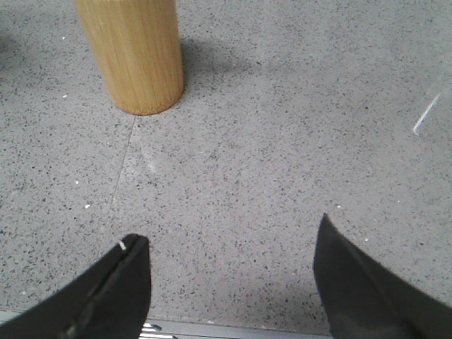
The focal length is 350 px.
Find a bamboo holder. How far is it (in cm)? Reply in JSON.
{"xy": [132, 34], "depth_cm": 27.0}
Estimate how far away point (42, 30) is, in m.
0.424
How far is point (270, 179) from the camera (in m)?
0.321
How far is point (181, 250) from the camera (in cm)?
28.7
